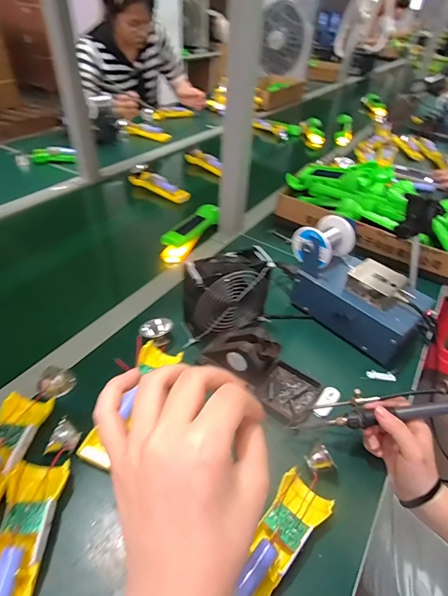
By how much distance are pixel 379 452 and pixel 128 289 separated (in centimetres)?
95.3

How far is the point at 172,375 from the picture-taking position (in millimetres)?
207

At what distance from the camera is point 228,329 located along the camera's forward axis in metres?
0.528

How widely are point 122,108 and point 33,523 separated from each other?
1.228 meters

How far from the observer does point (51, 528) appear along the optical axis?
1.070ft

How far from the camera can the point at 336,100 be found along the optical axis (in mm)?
2258

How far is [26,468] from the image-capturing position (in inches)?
14.37

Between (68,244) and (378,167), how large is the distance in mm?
846

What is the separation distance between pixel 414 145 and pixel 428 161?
3.97 inches

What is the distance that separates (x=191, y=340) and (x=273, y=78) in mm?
1835

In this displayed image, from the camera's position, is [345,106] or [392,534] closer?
[392,534]

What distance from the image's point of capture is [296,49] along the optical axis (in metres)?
1.895

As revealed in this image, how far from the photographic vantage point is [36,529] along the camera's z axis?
315 mm

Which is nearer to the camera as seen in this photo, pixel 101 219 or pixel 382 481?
pixel 382 481

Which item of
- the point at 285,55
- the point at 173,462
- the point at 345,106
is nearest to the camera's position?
the point at 173,462

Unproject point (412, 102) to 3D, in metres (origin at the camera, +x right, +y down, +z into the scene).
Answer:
(0.807, -0.841, 1.531)

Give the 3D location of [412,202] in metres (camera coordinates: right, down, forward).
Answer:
(0.267, -0.135, 0.506)

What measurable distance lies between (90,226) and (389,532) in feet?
3.301

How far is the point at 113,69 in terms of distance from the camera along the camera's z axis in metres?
1.407

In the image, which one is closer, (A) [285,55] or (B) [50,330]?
(B) [50,330]

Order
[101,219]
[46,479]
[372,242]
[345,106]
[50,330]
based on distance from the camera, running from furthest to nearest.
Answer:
[345,106]
[101,219]
[50,330]
[372,242]
[46,479]

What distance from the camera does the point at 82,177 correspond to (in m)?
0.929

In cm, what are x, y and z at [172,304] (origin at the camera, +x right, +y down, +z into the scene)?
(-8.2, 1.0, 56.5)
